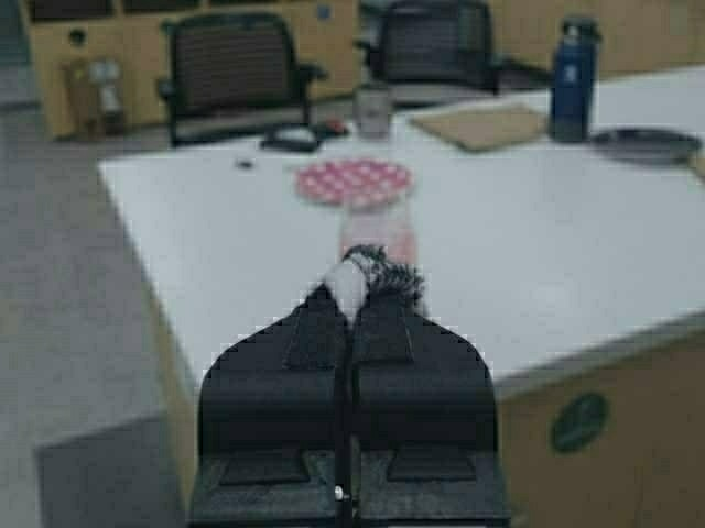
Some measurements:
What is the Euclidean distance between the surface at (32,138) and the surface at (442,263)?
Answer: 3.801 metres.
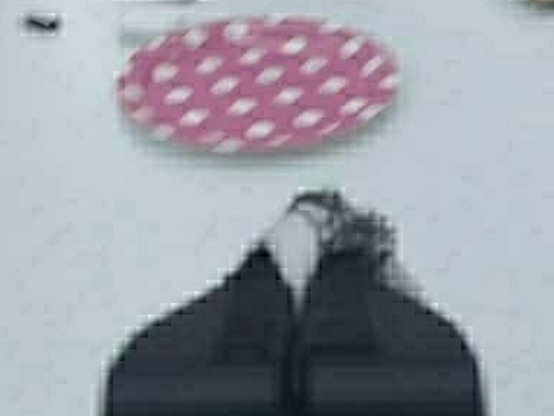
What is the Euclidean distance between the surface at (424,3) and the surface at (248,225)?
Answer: 0.342 metres.
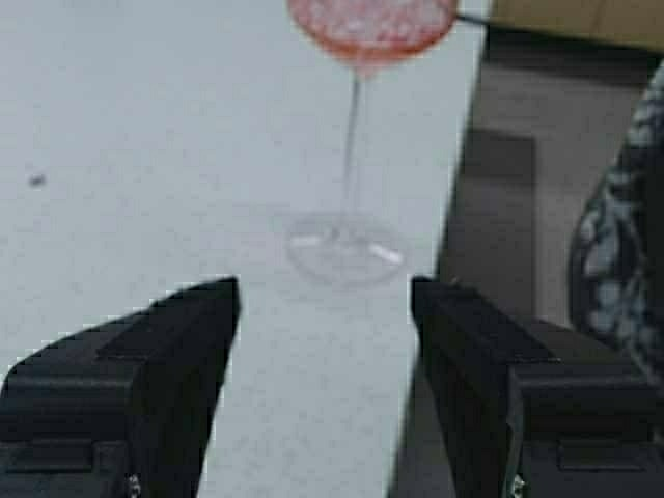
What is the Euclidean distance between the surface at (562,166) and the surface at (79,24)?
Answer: 1.821 metres.
